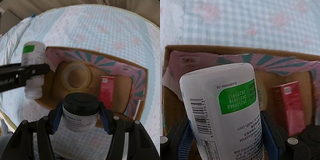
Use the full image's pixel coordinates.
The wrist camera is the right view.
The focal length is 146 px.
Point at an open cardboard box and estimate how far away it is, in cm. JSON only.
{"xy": [168, 97], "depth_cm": 15.8}
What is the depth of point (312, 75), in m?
0.312
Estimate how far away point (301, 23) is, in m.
0.342
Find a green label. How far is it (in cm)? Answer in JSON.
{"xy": [238, 98], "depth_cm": 8.3}
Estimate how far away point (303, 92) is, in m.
0.302
